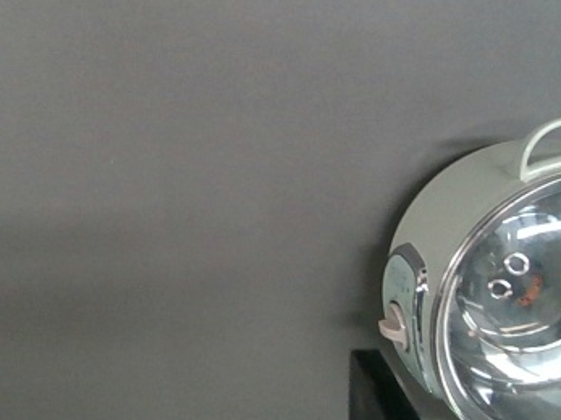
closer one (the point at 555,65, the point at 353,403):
point at 353,403
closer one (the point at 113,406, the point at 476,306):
point at 476,306
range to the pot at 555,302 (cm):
56
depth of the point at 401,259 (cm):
55
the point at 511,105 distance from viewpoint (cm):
59
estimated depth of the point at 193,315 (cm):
61
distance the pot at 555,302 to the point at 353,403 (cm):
45
